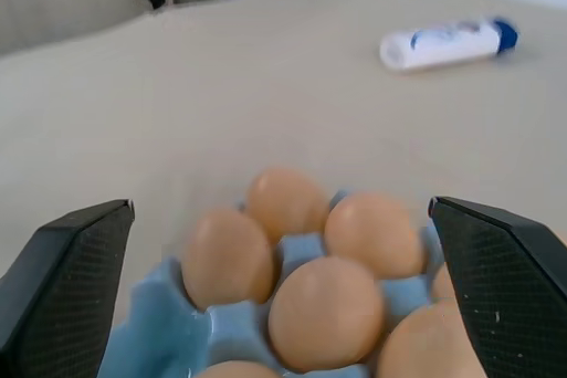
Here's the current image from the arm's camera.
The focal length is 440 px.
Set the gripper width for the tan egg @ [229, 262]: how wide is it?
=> It measures about 39 millimeters.
